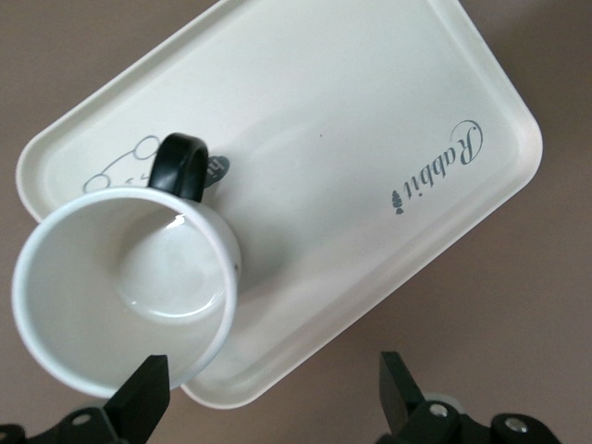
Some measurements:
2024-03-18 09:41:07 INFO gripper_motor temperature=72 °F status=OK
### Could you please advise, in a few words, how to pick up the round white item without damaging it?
Grip it gently and keep it upright.

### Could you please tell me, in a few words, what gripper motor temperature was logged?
72 °F

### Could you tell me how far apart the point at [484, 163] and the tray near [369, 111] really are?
roughly 9.2 centimeters

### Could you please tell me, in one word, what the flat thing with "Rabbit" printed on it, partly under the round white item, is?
Tray

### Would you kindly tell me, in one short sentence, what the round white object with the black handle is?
It is a mug.

